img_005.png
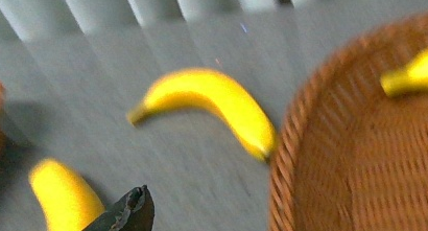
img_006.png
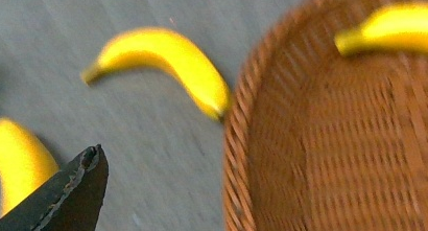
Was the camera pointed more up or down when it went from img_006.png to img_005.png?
up

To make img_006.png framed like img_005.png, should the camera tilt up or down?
up

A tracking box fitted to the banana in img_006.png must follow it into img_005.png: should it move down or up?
down

